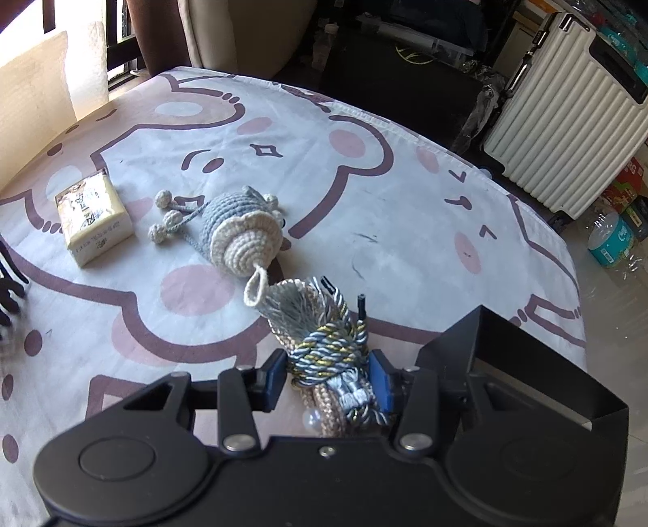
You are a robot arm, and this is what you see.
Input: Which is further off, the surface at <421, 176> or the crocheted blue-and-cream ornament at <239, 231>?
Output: The surface at <421, 176> is further.
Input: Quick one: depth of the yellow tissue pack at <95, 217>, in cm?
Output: It's about 16.3 cm away.
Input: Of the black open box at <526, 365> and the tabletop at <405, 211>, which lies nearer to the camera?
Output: The black open box is nearer the lens.
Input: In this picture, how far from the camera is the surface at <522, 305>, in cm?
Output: I'd estimate 25.4 cm.
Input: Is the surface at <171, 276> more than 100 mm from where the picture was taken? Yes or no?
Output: yes
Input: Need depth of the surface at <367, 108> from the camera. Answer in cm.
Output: The camera is 59.9 cm from the surface at <367, 108>.
